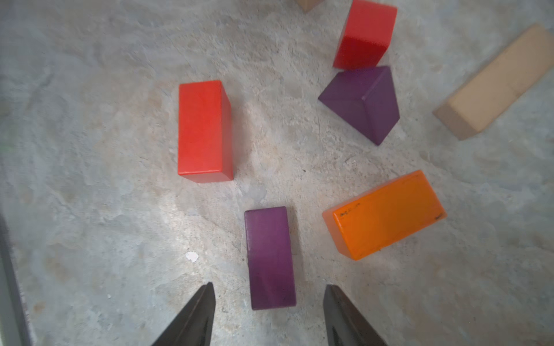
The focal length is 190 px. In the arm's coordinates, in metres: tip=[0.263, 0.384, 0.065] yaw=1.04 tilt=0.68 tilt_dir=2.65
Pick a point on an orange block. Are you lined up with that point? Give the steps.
Orange block: pixel (387, 214)
Spot straight below the gripper: (274, 273)
Offset right in the picture ~ 0.065 m
Offset up in the picture ~ 0.035 m
Picture right, in the arm's axes = (cos(yaw), sin(yaw)) = (cos(1.04), sin(1.04)) = (0.506, 0.862)
Picture up, in the arm's axes = (-sin(yaw), cos(yaw)) = (-0.862, 0.506)
Move = offset right * picture right + offset up * picture up = 0.065 * (0.506, 0.862) + 0.035 * (-0.862, 0.506) = (0.003, 0.074) m
Target = tip + move = (0.263, 0.384) + (0.003, 0.074) = (0.266, 0.458) m
Length of the move = sqrt(0.003**2 + 0.074**2) = 0.074 m
Lined up (within 0.02 m)? 0.074 >= 0.02, so no
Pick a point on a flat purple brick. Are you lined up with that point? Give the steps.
Flat purple brick: pixel (270, 257)
Spot straight below the gripper: (274, 273)
Offset right in the picture ~ -0.003 m
Offset up in the picture ~ 0.009 m
Picture right, in the arm's axes = (cos(yaw), sin(yaw)) = (cos(1.04), sin(1.04)) = (0.506, 0.862)
Picture up, in the arm's axes = (-sin(yaw), cos(yaw)) = (-0.862, 0.506)
Move = offset right * picture right + offset up * picture up = -0.003 * (0.506, 0.862) + 0.009 * (-0.862, 0.506) = (-0.009, 0.002) m
Target = tip + move = (0.263, 0.384) + (-0.009, 0.002) = (0.254, 0.386) m
Length of the move = sqrt((-0.009)**2 + 0.002**2) = 0.009 m
Lined up (within 0.02 m)? 0.009 < 0.02, so yes
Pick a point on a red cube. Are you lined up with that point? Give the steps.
Red cube: pixel (364, 32)
Spot straight below the gripper: (274, 273)
Offset right in the picture ~ 0.061 m
Offset up in the picture ~ 0.147 m
Picture right, in the arm's axes = (cos(yaw), sin(yaw)) = (cos(1.04), sin(1.04)) = (0.506, 0.862)
Picture up, in the arm's axes = (-sin(yaw), cos(yaw)) = (-0.862, 0.506)
Move = offset right * picture right + offset up * picture up = 0.061 * (0.506, 0.862) + 0.147 * (-0.862, 0.506) = (-0.096, 0.127) m
Target = tip + move = (0.263, 0.384) + (-0.096, 0.127) = (0.167, 0.511) m
Length of the move = sqrt((-0.096)**2 + 0.127**2) = 0.159 m
Lined up (within 0.02 m)? 0.159 >= 0.02, so no
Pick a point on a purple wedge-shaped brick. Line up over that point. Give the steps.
Purple wedge-shaped brick: pixel (364, 101)
Spot straight below the gripper: (274, 273)
Offset right in the picture ~ 0.058 m
Offset up in the picture ~ 0.101 m
Picture right, in the arm's axes = (cos(yaw), sin(yaw)) = (cos(1.04), sin(1.04)) = (0.506, 0.862)
Picture up, in the arm's axes = (-sin(yaw), cos(yaw)) = (-0.862, 0.506)
Move = offset right * picture right + offset up * picture up = 0.058 * (0.506, 0.862) + 0.101 * (-0.862, 0.506) = (-0.058, 0.101) m
Target = tip + move = (0.263, 0.384) + (-0.058, 0.101) = (0.205, 0.485) m
Length of the move = sqrt((-0.058)**2 + 0.101**2) = 0.116 m
Lined up to begin with (within 0.02 m)? 0.116 >= 0.02, so no
